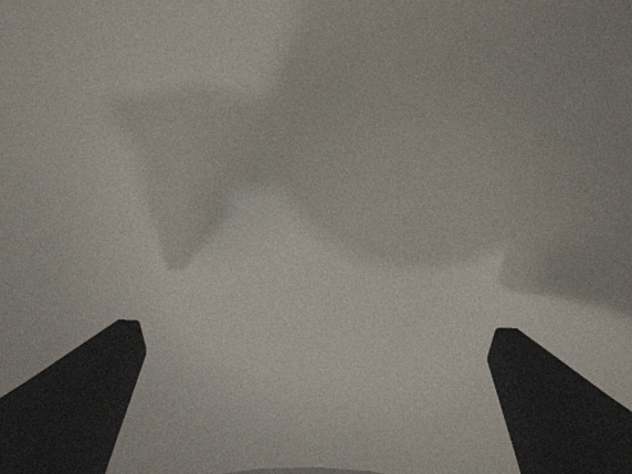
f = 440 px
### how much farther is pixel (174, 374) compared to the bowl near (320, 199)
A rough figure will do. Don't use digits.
three centimetres

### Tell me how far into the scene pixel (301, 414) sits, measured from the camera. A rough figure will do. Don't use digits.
fourteen centimetres

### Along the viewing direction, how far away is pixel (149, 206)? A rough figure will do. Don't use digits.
eleven centimetres

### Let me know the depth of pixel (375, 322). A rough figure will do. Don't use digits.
twelve centimetres

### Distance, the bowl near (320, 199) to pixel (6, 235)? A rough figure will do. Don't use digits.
seven centimetres

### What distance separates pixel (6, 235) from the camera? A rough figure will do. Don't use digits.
ten centimetres

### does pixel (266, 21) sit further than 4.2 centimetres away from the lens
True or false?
true

